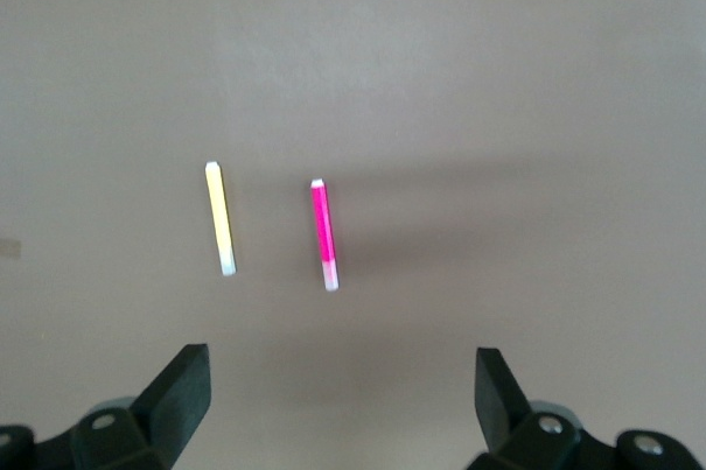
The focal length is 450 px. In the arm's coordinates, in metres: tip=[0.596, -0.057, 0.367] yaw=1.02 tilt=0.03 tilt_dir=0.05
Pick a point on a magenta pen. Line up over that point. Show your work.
Magenta pen: pixel (327, 233)
Spot straight below the gripper: (359, 199)
Gap right in the image ≈ -0.038 m
Gap up in the image ≈ -0.039 m
Image right, in the arm's axes = (cos(yaw), sin(yaw)) = (cos(1.02), sin(1.02)) = (0.523, 0.852)
Image up, in the arm's axes = (-sin(yaw), cos(yaw)) = (-0.852, 0.523)
Move = gap right × image right + gap up × image up = -0.038 × (0.523, 0.852) + (-0.039) × (-0.852, 0.523) = (0.013, -0.053) m
New position = tip + move = (0.596, -0.057) + (0.013, -0.053) = (0.609, -0.110) m
Length of the move = √(0.013² + (-0.053)²) = 0.055 m
Lined up before moving (within 0.02 m)? 0.055 ≥ 0.02, so no
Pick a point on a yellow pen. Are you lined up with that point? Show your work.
Yellow pen: pixel (219, 218)
Spot straight below the gripper: (359, 199)
Gap right in the image ≈ -0.162 m
Gap up in the image ≈ -0.019 m
Image right, in the arm's axes = (cos(yaw), sin(yaw)) = (cos(1.02), sin(1.02)) = (0.523, 0.852)
Image up, in the arm's axes = (-sin(yaw), cos(yaw)) = (-0.852, 0.523)
Move = gap right × image right + gap up × image up = -0.162 × (0.523, 0.852) + (-0.019) × (-0.852, 0.523) = (-0.069, -0.148) m
New position = tip + move = (0.596, -0.057) + (-0.069, -0.148) = (0.527, -0.205) m
Length of the move = √((-0.069)² + (-0.148)²) = 0.163 m
Lined up (within 0.02 m)? 0.163 ≥ 0.02, so no
